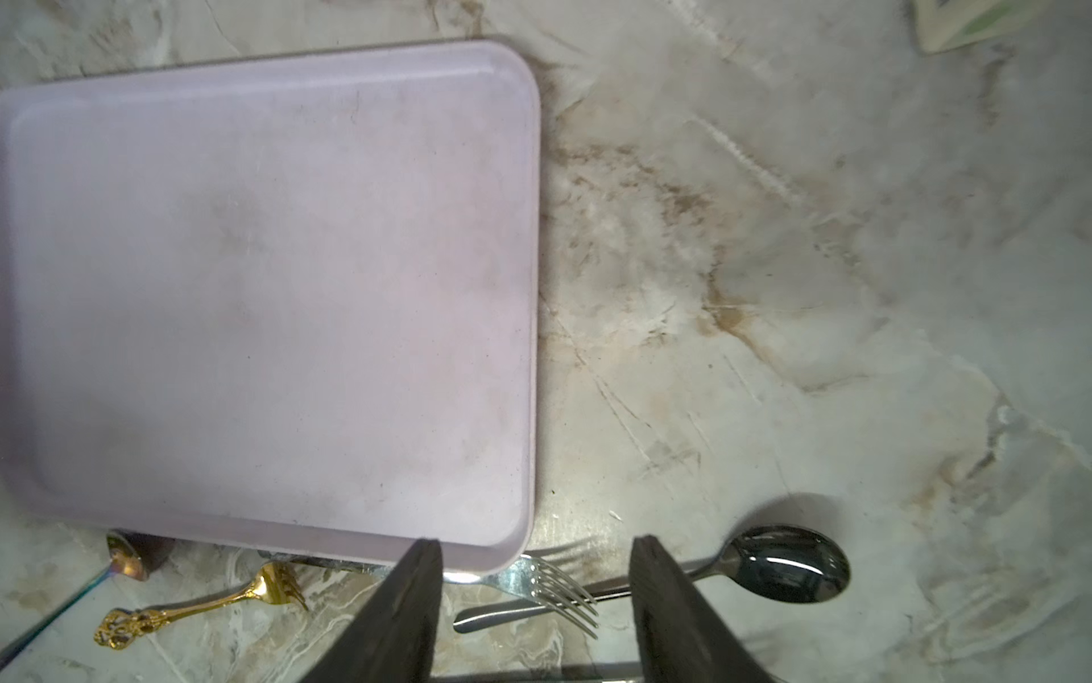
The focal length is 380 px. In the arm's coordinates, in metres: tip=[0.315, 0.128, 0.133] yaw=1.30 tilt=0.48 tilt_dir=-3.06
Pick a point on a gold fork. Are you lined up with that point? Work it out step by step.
Gold fork: at (274, 587)
Spot straight below the gripper: (578, 432)
Error right in the picture ≈ -0.195 m
Error up in the picture ≈ -0.103 m
Picture right, in the arm's axes = (cos(yaw), sin(yaw)) = (cos(1.30), sin(1.30)) = (0.267, 0.964)
Picture up, in the arm's axes = (-sin(yaw), cos(yaw)) = (-0.964, 0.267)
Move = error right × picture right + error up × picture up = -0.195 × (0.267, 0.964) + (-0.103) × (-0.964, 0.267) = (0.047, -0.215) m
Target = tip + move = (0.315, 0.128) + (0.047, -0.215) = (0.362, -0.087) m
Distance to move = √(0.047² + (-0.215)²) = 0.220 m
Lined up (within 0.02 m)? 0.220 ≥ 0.02, so no
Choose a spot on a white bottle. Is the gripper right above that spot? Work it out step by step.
White bottle: at (953, 22)
Spot straight below the gripper: (578, 432)
Error right in the picture ≈ 0.159 m
Error up in the picture ≈ 0.175 m
Picture right, in the arm's axes = (cos(yaw), sin(yaw)) = (cos(1.30), sin(1.30)) = (0.267, 0.964)
Picture up, in the arm's axes = (-sin(yaw), cos(yaw)) = (-0.964, 0.267)
Move = error right × picture right + error up × picture up = 0.159 × (0.267, 0.964) + 0.175 × (-0.964, 0.267) = (-0.126, 0.200) m
Target = tip + move = (0.315, 0.128) + (-0.126, 0.200) = (0.189, 0.328) m
Distance to move = √((-0.126)² + 0.200²) = 0.236 m
Lined up (within 0.02 m)? 0.236 ≥ 0.02, so no
